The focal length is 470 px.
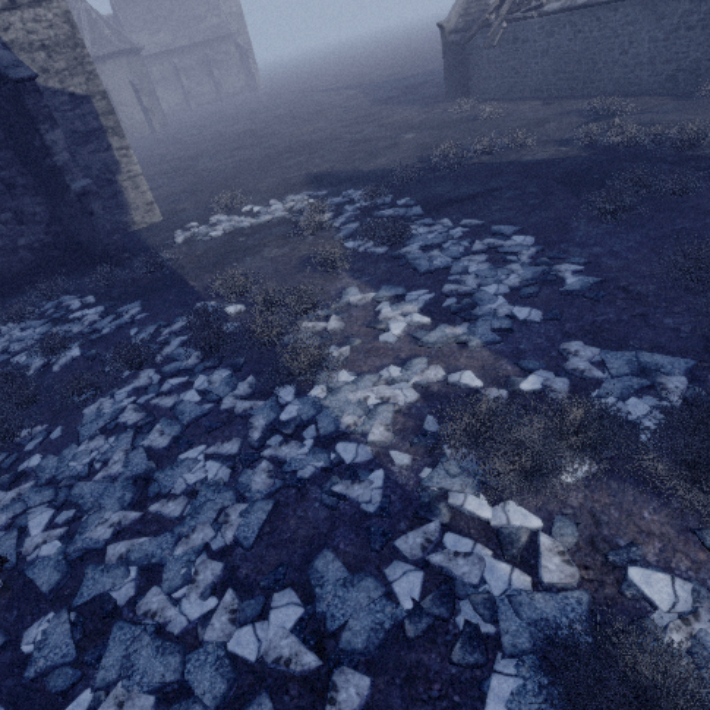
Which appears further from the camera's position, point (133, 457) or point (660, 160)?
point (660, 160)

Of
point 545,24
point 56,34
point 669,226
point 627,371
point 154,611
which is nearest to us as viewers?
point 154,611

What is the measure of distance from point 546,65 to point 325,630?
22.9 meters

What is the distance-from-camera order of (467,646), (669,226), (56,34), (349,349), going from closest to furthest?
1. (467,646)
2. (349,349)
3. (669,226)
4. (56,34)

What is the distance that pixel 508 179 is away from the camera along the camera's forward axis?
1291 centimetres

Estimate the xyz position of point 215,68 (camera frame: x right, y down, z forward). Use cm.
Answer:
(-1834, -3719, 6379)

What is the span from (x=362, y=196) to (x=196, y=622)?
477 inches

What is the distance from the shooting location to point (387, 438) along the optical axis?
559 cm

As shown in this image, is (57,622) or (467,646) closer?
(467,646)

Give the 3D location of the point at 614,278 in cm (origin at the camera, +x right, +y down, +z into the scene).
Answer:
(410, -117, 772)

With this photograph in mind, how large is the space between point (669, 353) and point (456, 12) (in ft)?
76.7

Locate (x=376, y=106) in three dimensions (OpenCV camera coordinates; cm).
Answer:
(125, -1484, 2959)

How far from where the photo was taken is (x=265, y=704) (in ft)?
11.2

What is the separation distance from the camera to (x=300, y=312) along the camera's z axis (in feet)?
29.2

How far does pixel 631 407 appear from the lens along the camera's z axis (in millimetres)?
5274

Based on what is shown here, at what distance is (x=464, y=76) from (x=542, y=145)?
11.5 m

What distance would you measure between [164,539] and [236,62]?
245 feet

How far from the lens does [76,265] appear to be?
14.6 m

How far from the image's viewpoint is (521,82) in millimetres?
21469

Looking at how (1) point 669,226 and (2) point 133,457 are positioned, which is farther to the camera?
(1) point 669,226

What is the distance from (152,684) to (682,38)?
21226 millimetres

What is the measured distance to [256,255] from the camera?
12.2m

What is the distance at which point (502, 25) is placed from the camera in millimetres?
20479
